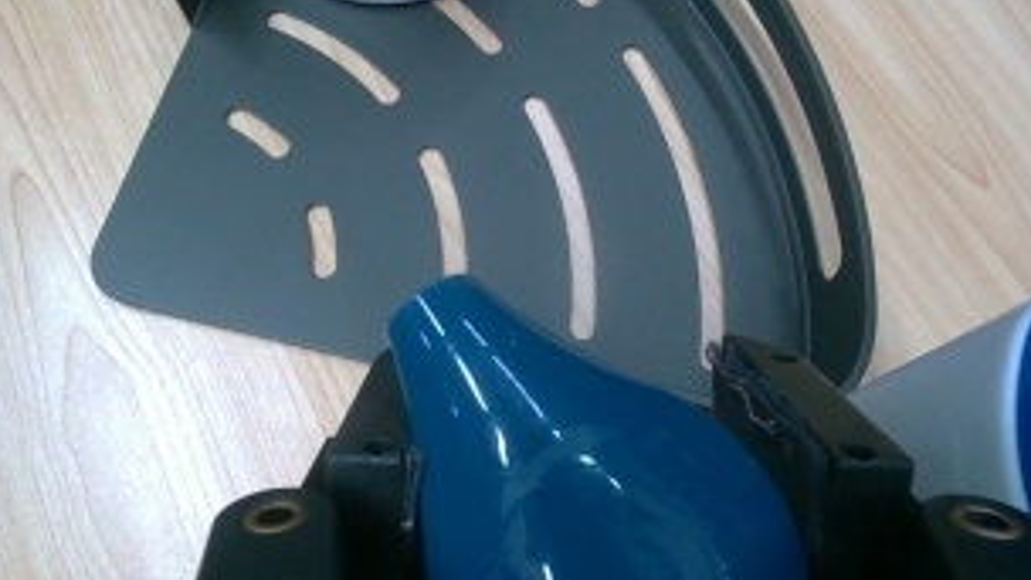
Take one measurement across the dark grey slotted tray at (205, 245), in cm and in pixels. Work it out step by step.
Actual size ≈ 22.0 cm
Edge pixels: (130, 176), (852, 176)
Apparent size = 852 − 130 = 722 px
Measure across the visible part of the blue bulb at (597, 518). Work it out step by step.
Actual size ≈ 3.8 cm
Edge pixels: (426, 545), (774, 491)
Apparent size = √((774 − 426)² + (545 − 491)²) = 352 px
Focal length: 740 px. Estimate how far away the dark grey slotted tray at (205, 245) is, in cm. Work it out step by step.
Distance = focal length × actual size / apparent size = 740 × 22.0 / 722 = 22.5 cm
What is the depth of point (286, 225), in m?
0.233
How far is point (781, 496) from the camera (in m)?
0.085
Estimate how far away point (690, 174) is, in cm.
24.4
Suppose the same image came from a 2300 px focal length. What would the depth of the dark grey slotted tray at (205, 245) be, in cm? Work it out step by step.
Distance = focal length × actual size / apparent size = 2300 × 22.0 / 722 = 70.1 cm
